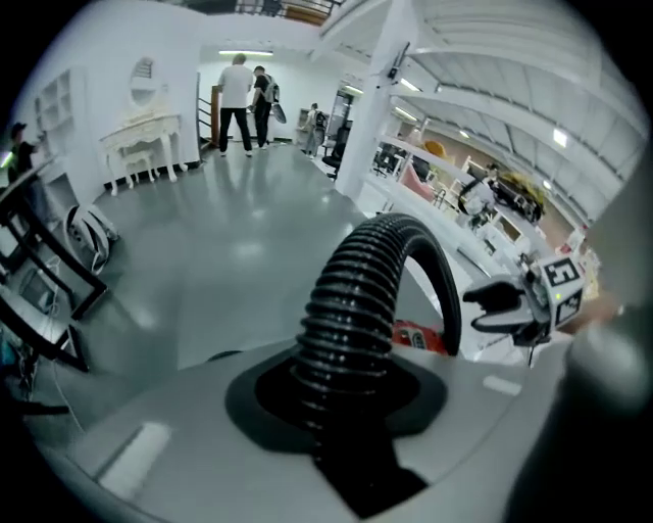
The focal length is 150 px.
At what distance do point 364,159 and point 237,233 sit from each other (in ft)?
4.522

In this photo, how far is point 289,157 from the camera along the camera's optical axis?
8.168 feet

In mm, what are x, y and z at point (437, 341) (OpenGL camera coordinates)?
(222, -168, -265)

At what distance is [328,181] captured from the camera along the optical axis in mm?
1990

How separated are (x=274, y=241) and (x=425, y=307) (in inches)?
42.68

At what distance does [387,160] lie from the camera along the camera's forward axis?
3.987 meters

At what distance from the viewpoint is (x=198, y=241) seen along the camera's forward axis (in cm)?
79.9

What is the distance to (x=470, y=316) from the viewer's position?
46.47 inches

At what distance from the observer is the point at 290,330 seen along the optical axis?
63.2 cm

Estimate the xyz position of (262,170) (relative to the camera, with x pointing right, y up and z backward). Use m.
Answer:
(-0.924, 1.239, -1.808)

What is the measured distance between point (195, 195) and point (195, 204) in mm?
196

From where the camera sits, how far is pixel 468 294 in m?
0.208

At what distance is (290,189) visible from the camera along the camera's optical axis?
1.548 metres

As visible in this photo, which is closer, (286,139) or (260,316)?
(260,316)

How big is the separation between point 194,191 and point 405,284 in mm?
2044
